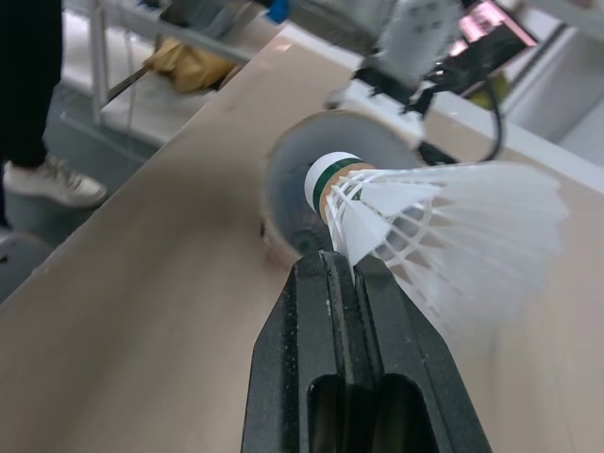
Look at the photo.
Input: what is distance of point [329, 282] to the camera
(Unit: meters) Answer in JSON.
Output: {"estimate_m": 0.074}
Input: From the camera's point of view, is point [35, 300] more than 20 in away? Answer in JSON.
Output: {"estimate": false}
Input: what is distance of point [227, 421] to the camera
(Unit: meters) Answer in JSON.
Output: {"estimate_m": 0.195}
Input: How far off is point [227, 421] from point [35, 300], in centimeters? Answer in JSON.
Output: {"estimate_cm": 12.6}
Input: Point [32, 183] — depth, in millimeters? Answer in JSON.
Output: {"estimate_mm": 1036}
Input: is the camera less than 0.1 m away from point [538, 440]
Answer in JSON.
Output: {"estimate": false}
